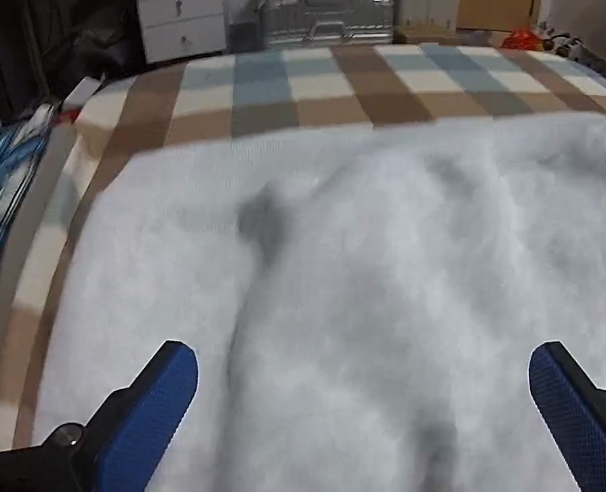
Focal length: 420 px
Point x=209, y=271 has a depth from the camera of 22.2cm.
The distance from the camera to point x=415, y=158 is 24.5cm.
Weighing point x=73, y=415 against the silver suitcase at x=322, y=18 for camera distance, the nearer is point x=73, y=415.
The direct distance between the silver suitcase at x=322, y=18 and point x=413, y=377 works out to 132.7cm.
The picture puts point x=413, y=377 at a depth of 16.3cm.
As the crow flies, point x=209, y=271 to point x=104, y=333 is 6.6cm.
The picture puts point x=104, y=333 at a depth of 18.7cm.
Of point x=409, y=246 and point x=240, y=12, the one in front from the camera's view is point x=409, y=246.
